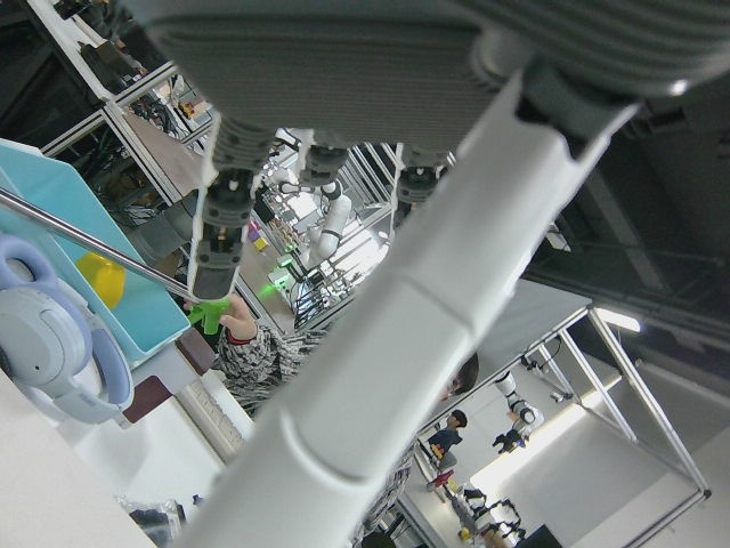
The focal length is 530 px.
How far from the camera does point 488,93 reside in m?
0.088

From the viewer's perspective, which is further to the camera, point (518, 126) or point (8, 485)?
point (8, 485)

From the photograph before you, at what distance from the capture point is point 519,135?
7.1 cm

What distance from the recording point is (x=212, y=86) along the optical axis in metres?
0.092

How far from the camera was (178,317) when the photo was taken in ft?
2.771

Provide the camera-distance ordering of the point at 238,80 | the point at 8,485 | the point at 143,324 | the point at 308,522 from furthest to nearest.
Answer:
1. the point at 143,324
2. the point at 8,485
3. the point at 238,80
4. the point at 308,522

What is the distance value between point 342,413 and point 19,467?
41.4 cm

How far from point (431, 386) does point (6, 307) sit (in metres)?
0.549

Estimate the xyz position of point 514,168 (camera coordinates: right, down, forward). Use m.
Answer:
(0.020, -0.014, 0.070)

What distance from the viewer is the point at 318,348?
70mm

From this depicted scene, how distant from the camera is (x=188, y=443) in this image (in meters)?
0.875

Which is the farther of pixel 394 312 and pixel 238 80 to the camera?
pixel 238 80

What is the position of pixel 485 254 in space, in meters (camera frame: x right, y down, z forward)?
(0.016, -0.002, 0.069)

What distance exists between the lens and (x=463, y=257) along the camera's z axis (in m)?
0.069

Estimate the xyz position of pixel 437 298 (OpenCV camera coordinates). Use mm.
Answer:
(9, 3, 69)

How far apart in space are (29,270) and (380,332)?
64.9 centimetres

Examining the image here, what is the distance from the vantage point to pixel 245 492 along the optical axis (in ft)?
0.216

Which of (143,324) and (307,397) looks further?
(143,324)

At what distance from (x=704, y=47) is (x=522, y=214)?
0.028 m

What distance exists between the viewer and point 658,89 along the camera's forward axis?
0.067 m

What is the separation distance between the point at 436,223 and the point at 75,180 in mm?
920

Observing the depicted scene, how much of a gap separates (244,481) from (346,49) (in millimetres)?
63

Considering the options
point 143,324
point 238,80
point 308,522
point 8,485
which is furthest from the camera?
point 143,324
